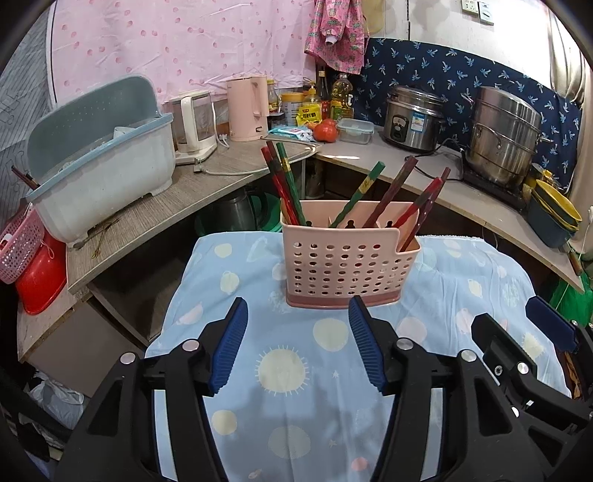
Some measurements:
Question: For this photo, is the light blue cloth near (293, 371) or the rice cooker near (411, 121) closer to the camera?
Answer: The light blue cloth

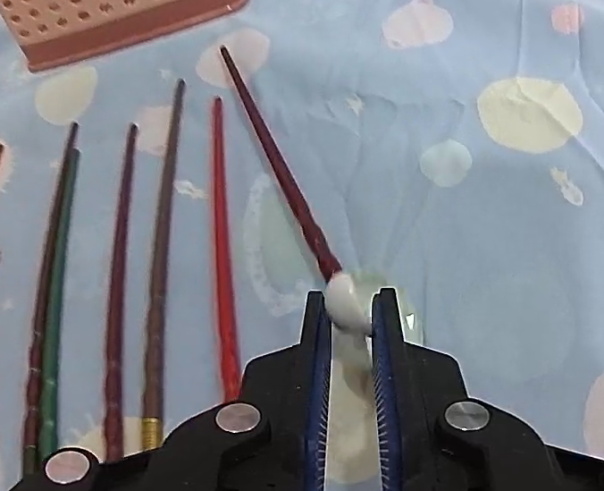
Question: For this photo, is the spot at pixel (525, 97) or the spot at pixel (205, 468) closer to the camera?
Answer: The spot at pixel (205, 468)

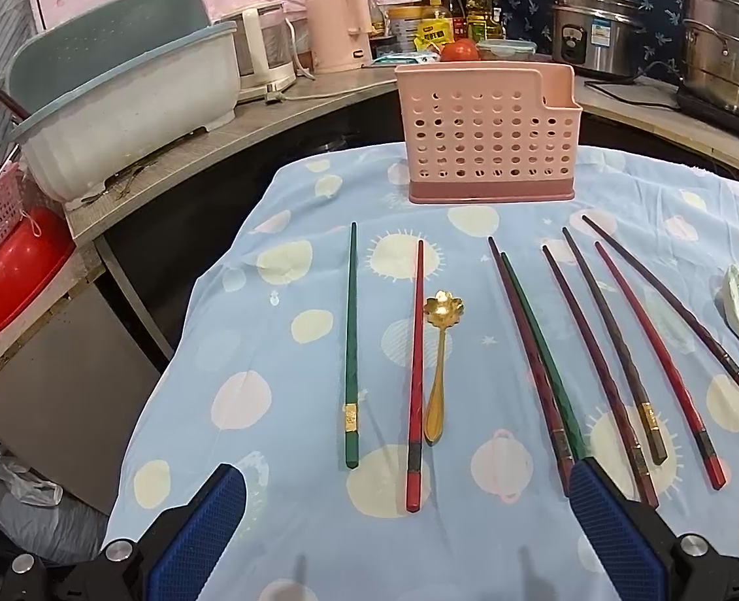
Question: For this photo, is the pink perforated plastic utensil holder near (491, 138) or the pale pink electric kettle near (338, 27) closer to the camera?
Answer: The pink perforated plastic utensil holder

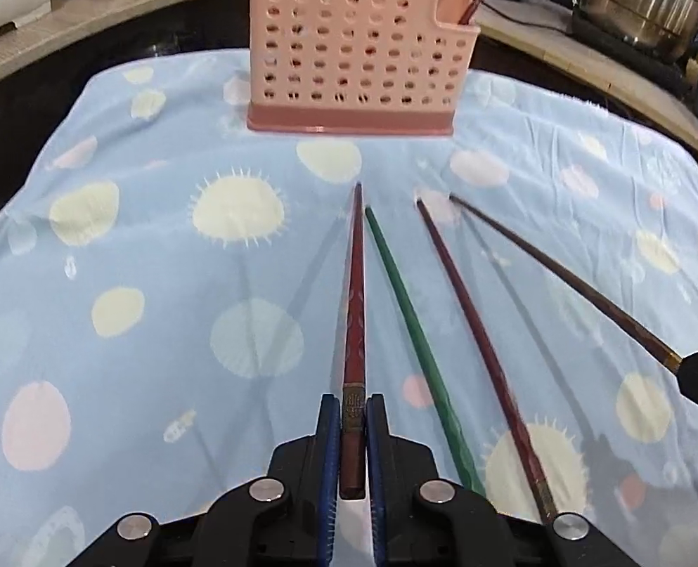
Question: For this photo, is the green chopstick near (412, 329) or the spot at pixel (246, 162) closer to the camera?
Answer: The green chopstick near (412, 329)

